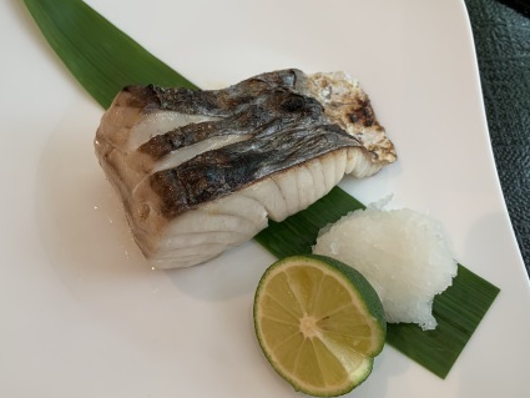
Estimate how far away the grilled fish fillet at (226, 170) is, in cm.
18.7
